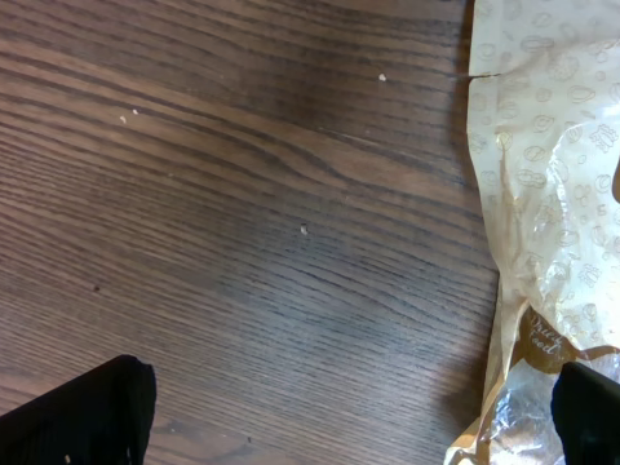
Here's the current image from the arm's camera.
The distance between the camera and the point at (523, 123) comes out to 11.9 centimeters.
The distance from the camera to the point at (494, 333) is 16.0 centimeters.
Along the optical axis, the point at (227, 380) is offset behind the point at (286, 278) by 2.8 centimeters.
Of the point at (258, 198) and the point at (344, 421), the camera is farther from the point at (344, 421).
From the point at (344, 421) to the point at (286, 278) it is 7.8 centimeters.
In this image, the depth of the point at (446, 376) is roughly 17.4 centimeters.
